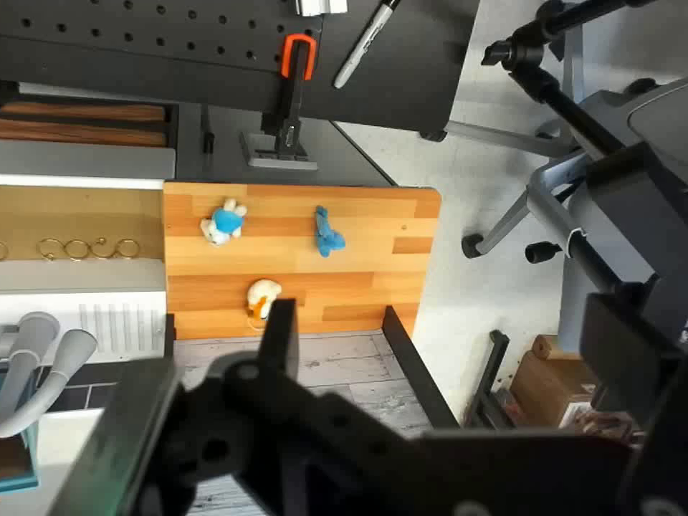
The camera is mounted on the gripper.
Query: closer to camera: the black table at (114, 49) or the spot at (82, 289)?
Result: The black table at (114, 49)
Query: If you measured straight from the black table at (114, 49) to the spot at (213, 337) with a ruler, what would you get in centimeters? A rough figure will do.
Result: 42 cm
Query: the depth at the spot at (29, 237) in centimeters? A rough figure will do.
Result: 77 cm
